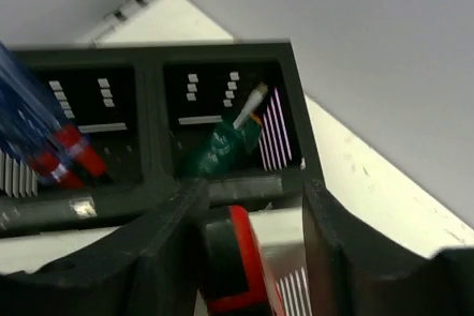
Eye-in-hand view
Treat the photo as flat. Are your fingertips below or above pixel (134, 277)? In the photo, the fingertips are above pixel (134, 277).
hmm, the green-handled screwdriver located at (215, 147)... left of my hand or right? Horizontally, the green-handled screwdriver located at (215, 147) is offset from the gripper to the left.
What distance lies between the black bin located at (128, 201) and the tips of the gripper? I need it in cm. The gap from the gripper tips to the black bin located at (128, 201) is around 9.8 centimetres.
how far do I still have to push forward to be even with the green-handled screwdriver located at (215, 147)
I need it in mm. The forward offset of the green-handled screwdriver located at (215, 147) from the gripper's fingertips along the approach axis is 96 millimetres.
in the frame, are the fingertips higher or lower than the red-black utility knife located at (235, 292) In the frame, the fingertips appear higher than the red-black utility knife located at (235, 292).
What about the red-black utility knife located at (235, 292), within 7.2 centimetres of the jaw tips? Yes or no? yes
